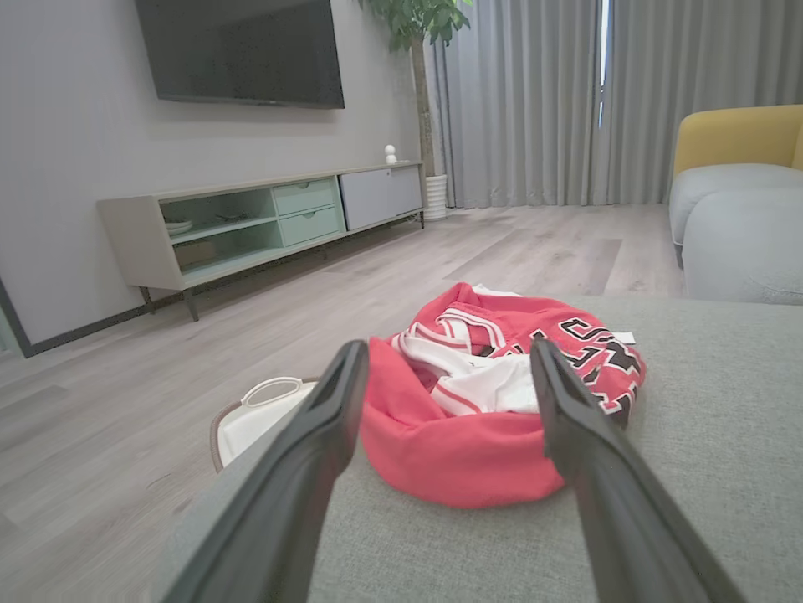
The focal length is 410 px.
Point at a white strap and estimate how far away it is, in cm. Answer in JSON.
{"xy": [284, 379], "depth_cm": 81.3}
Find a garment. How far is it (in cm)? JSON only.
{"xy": [452, 430], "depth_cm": 23.8}
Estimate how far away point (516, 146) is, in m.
3.720
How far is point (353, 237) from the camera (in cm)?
308.8
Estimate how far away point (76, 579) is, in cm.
62.4
